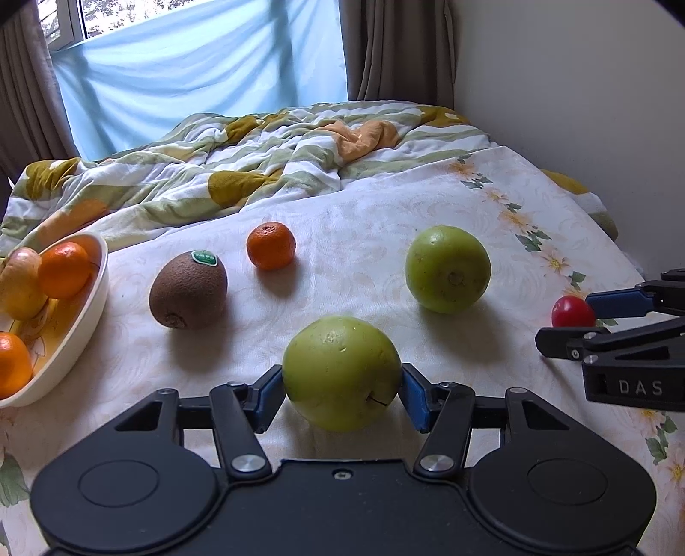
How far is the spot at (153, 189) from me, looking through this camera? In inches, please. ~26.8 in
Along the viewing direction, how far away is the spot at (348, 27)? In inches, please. ~35.8 in
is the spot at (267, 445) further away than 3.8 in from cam Yes
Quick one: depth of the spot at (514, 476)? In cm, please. ~5.2 cm
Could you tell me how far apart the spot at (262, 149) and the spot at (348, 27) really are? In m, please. ~0.697 m
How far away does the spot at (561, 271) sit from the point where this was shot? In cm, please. ~21.0 cm
